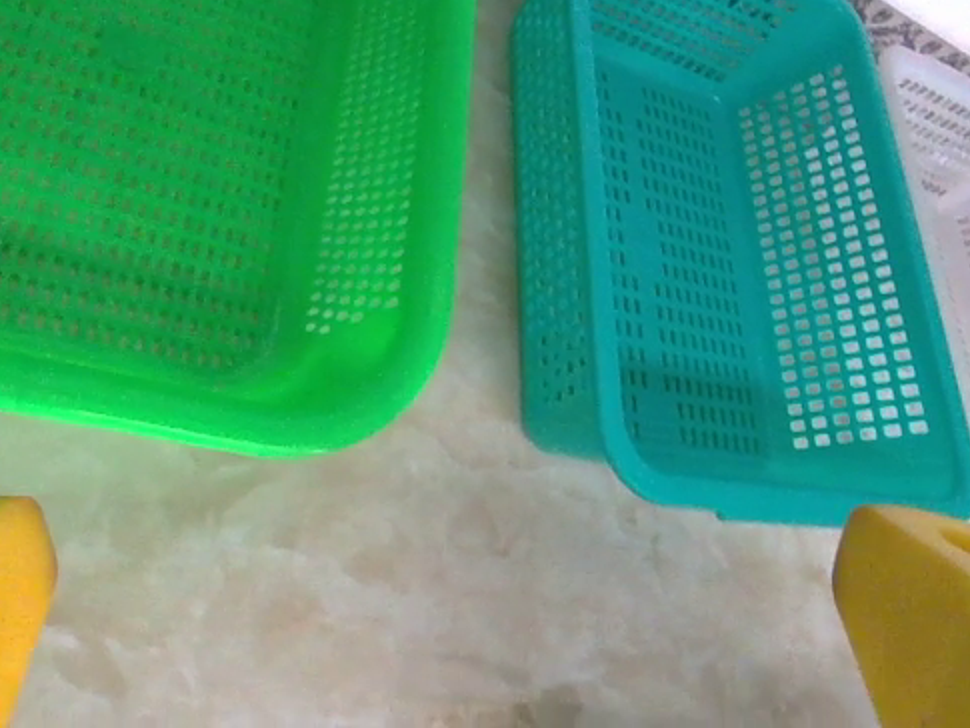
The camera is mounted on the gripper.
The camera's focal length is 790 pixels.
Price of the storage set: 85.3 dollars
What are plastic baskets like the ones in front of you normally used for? Holding and sorting small items
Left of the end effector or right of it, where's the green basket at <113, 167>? Left.
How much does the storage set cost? The storage set costs 85.3 dollars.
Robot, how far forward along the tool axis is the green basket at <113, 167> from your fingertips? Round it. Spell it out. Twenty-six centimetres.
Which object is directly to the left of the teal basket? The bright green basket is directly to the left of the teal one.
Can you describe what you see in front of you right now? I see a bright green plastic basket and a teal one, both with rows of holes, on a pale, marbled surface. Part of a white container with holes shows at the right edge. My yellow gripper fingers are visible at the lower left and lower right.
